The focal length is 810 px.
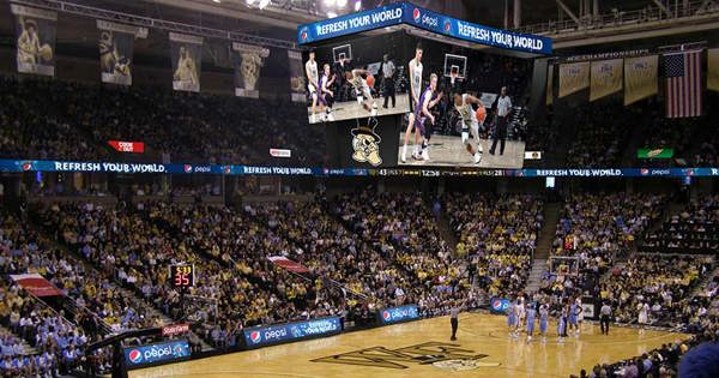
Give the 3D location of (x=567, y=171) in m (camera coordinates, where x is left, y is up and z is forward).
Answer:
(-11.32, 0.98, 43.84)

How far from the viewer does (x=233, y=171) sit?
128ft

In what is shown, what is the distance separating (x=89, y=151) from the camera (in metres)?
34.5

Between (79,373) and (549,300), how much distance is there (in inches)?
824

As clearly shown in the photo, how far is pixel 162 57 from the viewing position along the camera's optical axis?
4372cm

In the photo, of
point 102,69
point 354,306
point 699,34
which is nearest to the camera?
point 102,69

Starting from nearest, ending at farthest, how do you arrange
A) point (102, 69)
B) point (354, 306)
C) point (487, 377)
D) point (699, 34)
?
point (487, 377) → point (102, 69) → point (354, 306) → point (699, 34)

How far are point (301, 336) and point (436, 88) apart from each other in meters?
11.3

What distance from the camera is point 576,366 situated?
24500 millimetres

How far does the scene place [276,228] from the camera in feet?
134

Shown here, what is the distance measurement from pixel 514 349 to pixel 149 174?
69.3 feet

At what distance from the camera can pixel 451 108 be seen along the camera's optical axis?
25422 mm

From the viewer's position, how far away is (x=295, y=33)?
39.1m

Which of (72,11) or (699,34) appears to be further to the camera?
(699,34)

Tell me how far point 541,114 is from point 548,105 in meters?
0.86

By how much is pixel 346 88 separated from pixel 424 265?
1737 centimetres

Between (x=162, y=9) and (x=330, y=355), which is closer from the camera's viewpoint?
(x=330, y=355)

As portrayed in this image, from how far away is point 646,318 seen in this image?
33.0 metres

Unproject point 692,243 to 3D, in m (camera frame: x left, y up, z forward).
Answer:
(-15.65, -2.54, 37.91)

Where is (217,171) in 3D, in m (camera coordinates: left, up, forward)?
(6.81, 0.86, 38.59)

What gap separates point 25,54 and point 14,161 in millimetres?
6232

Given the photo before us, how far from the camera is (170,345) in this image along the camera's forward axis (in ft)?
85.5

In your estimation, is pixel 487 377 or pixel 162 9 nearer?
pixel 487 377
